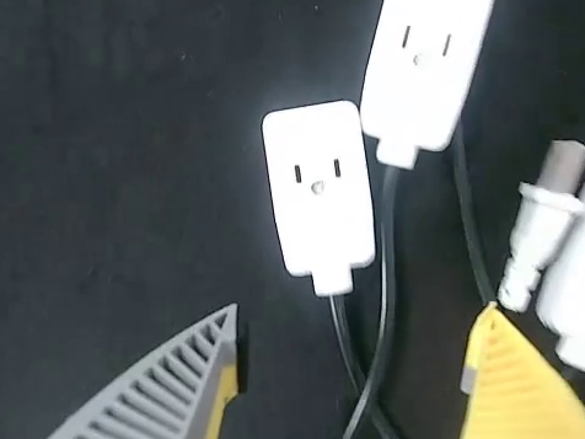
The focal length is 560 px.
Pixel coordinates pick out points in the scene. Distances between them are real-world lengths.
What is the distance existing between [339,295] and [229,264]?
0.039 meters

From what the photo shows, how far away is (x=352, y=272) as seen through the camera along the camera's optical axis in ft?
0.619

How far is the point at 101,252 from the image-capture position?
19.1 centimetres

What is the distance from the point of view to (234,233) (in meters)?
0.190

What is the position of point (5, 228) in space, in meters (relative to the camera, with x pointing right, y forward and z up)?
(-0.100, 0.192, -0.003)

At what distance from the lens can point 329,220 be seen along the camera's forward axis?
0.558 ft

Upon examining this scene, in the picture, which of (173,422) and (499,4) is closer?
(173,422)

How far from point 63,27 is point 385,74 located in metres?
0.112

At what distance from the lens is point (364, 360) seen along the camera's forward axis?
0.189 m

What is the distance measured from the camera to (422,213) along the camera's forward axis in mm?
188

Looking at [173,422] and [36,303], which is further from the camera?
[36,303]

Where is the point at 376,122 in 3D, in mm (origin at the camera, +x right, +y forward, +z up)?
(25, 171, 29)

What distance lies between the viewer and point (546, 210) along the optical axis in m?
0.169

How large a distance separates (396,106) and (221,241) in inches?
2.83

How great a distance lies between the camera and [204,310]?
19.0 centimetres

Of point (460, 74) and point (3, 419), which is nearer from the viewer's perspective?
point (460, 74)
